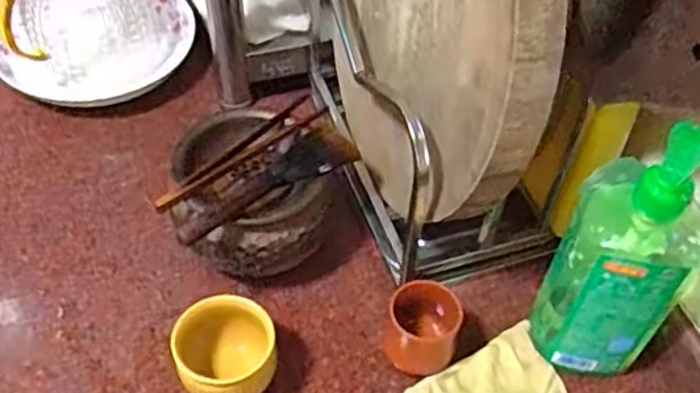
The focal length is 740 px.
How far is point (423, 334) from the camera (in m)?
0.602
